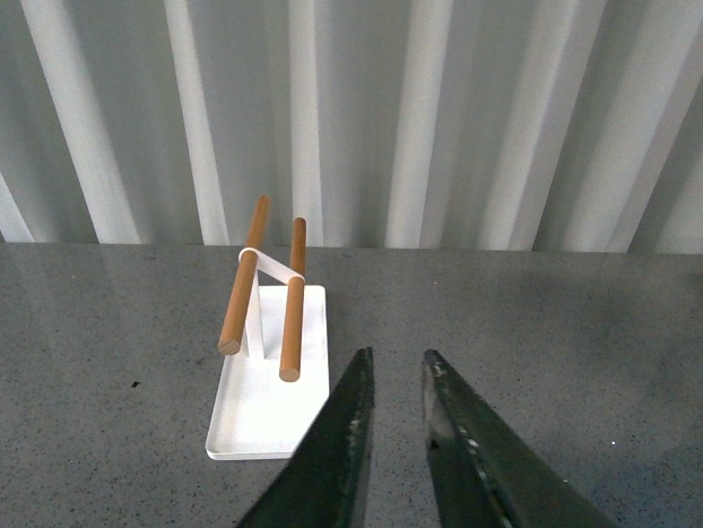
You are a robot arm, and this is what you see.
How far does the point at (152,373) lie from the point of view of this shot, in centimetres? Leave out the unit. 46.2
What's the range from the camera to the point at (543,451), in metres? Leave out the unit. 0.404
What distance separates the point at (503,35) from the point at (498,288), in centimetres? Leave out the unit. 33.2
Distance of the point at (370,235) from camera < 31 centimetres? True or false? false
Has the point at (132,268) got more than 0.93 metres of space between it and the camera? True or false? false
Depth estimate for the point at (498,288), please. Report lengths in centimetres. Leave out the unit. 63.1
